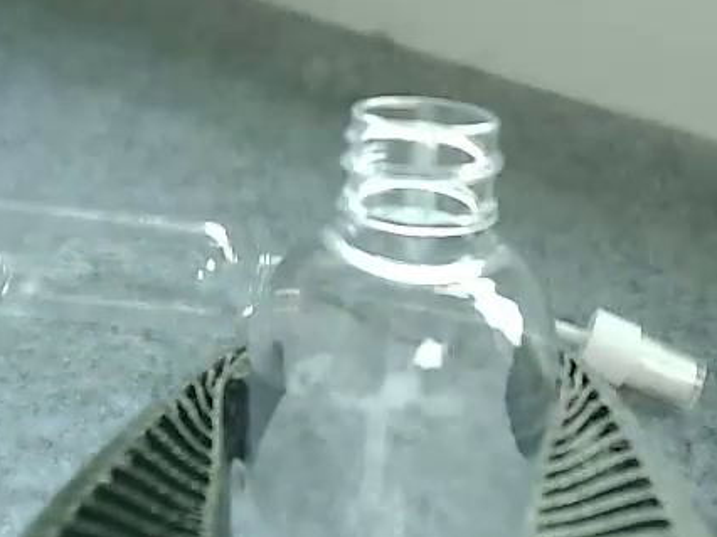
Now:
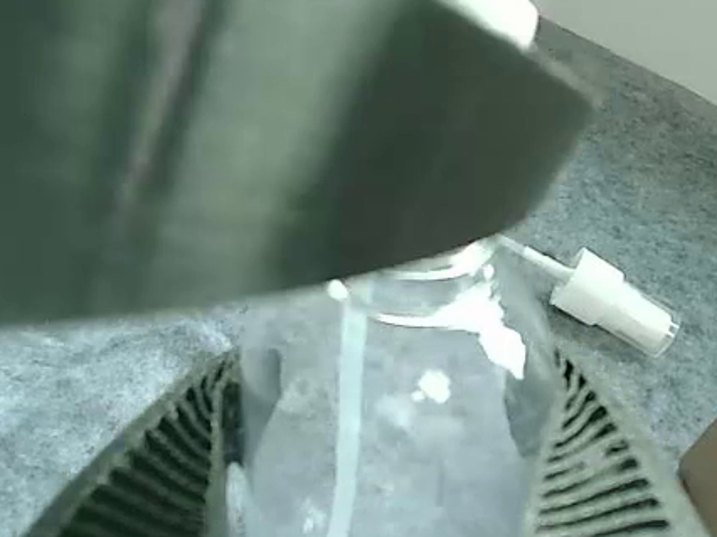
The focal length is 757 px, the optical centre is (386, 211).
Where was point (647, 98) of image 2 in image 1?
[645, 147]
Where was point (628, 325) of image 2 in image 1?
[655, 380]
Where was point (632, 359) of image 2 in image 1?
[665, 414]
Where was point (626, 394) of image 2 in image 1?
[666, 451]
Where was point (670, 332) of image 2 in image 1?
[698, 380]
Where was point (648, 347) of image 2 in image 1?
[680, 399]
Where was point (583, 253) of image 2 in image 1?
[598, 312]
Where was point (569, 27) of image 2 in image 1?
[556, 91]
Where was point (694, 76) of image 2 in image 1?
[687, 118]
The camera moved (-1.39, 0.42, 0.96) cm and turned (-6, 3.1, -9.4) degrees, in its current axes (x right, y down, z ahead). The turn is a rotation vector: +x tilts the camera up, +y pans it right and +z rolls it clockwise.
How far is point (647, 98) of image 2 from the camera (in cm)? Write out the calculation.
Match in image 1: (645, 147)
Lens distortion: small
Corrected for the turn = (645, 147) rotated by (6, -3.1, 9.4) degrees = (616, 108)
Disparity in x = 616 - 647 = -31 px
Pixels from centre = 616 - 386 = 230 px
Depth = (focal length · move right - pixels from centre · move ahead) / disparity = (757 · (-1.39) - 230 · 0.96) / (-31) = (-1052.23 - 220.8) / (-31) = -1273.03 / (-31) = 41.1 cm
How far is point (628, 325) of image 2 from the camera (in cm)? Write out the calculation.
Match in image 1: (655, 380)
Lens distortion: small
Corrected for the turn = (655, 380) rotated by (6, -3.1, 9.4) degrees = (581, 333)
Disparity in x = 581 - 628 = -47 px
Pixels from centre = 581 - 386 = 195 px
Depth = (focal length · move right - pixels from centre · move ahead) / disparity = (757 · (-1.39) - 195 · 0.96) / (-47) = (-1052.23 - 187.2) / (-47) = -1239.43 / (-47) = 26.4 cm
